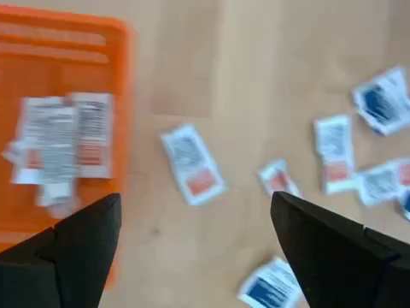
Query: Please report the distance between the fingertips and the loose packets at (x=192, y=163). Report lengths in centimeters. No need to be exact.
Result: Roughly 11 cm.
